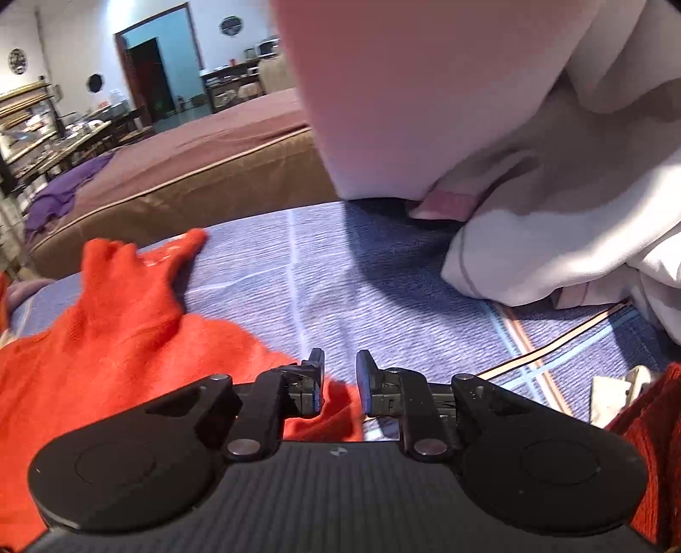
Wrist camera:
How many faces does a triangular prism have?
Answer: Five faces
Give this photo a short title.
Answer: Gripper among scattered clothes
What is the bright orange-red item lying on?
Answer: It is lying on a blue cloth with striped lines.
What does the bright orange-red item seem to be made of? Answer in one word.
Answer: Fabric
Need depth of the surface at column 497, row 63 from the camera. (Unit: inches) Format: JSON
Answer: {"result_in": 4.8}
